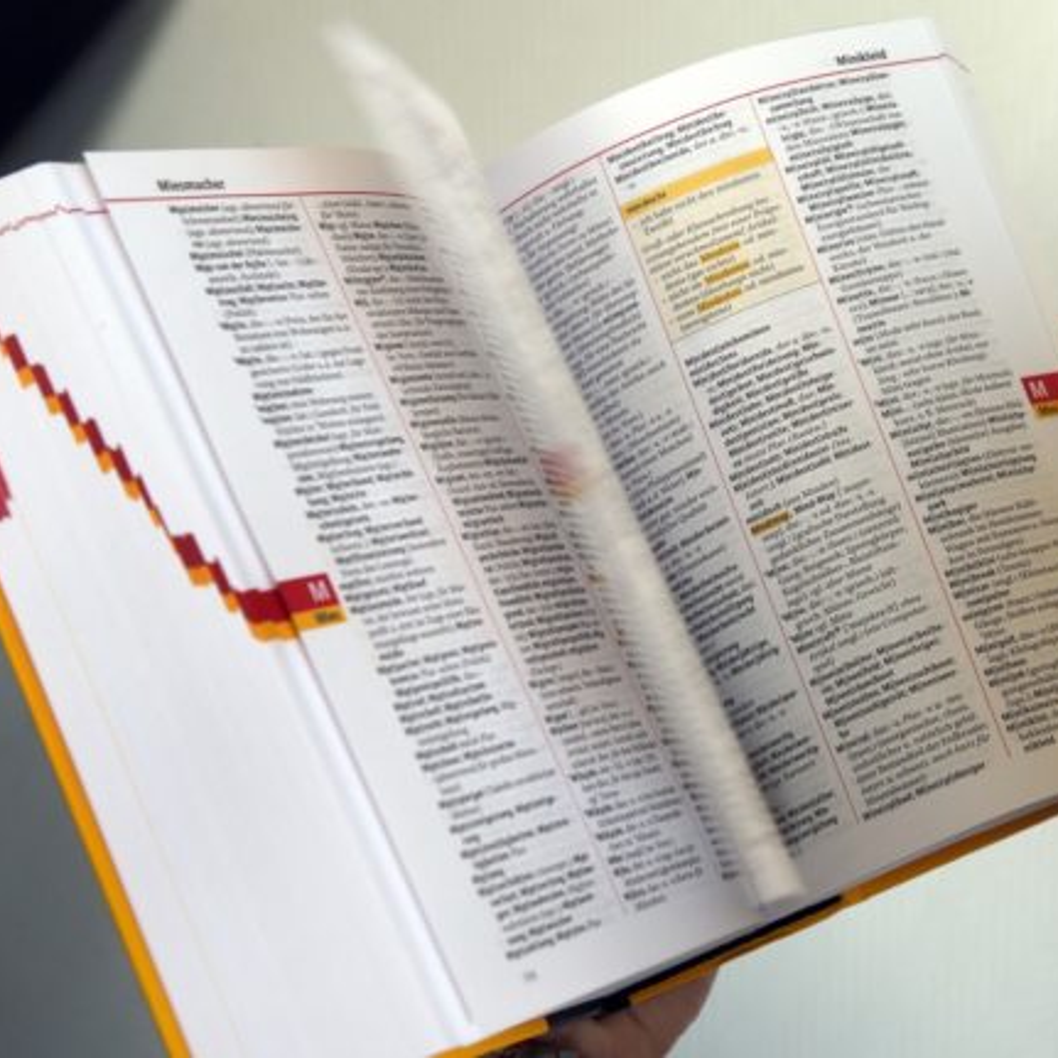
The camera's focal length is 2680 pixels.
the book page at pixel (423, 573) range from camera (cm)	53.8
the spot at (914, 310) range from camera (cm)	57.8
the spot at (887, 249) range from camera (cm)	58.0
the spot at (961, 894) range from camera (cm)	72.9
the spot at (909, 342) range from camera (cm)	57.7
